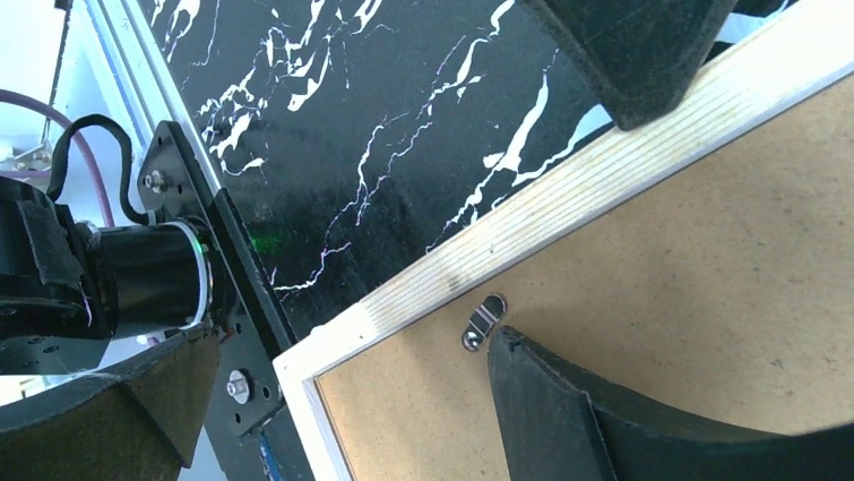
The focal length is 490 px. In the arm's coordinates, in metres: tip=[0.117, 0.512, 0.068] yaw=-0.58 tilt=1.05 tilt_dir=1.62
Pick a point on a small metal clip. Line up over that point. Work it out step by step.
Small metal clip: pixel (484, 323)
Going straight down, the gripper lands at: (407, 322)
Offset right in the picture ≈ 0.025 m
Offset up in the picture ≈ 0.002 m
Picture right, in the arm's axes = (cos(yaw), sin(yaw)) = (cos(-0.58), sin(-0.58)) = (0.836, -0.548)
Picture up, in the arm's axes = (-sin(yaw), cos(yaw)) = (0.548, 0.836)
Move = offset right * picture right + offset up * picture up = 0.025 * (0.836, -0.548) + 0.002 * (0.548, 0.836) = (0.022, -0.012) m
Target = tip + move = (0.117, 0.512) + (0.022, -0.012) = (0.139, 0.500) m
Length of the move = sqrt(0.022^2 + (-0.012)^2) = 0.025 m
Lined up before the move (within 0.02 m)? 0.025 >= 0.02, so no
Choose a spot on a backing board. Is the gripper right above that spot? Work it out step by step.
Backing board: pixel (687, 260)
Going straight down, the gripper lands at: (407, 322)
Offset right in the picture ≈ 0.080 m
Offset up in the picture ≈ 0.025 m
Picture right, in the arm's axes = (cos(yaw), sin(yaw)) = (cos(-0.58), sin(-0.58)) = (0.836, -0.548)
Picture up, in the arm's axes = (-sin(yaw), cos(yaw)) = (0.548, 0.836)
Move = offset right * picture right + offset up * picture up = 0.080 * (0.836, -0.548) + 0.025 * (0.548, 0.836) = (0.081, -0.023) m
Target = tip + move = (0.117, 0.512) + (0.081, -0.023) = (0.198, 0.489) m
Length of the move = sqrt(0.081^2 + (-0.023)^2) = 0.084 m
Lined up (within 0.02 m)? 0.084 >= 0.02, so no
